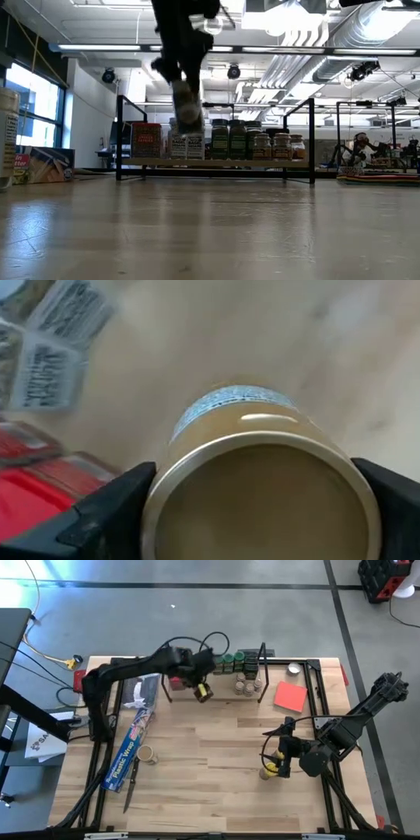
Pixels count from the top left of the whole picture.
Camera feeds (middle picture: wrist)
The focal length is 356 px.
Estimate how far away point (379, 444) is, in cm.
28.0
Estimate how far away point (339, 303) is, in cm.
28.1
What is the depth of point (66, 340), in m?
0.22
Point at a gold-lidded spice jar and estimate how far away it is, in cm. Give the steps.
Position in the image: (259, 510)
Edges: (148, 495), (374, 495)
Apparent size = 374 - 148 = 226 px
Physical size ≈ 5.1 cm
Depth = focal length × physical size / apparent size = 356 × 5.1 / 226 = 8.0 cm
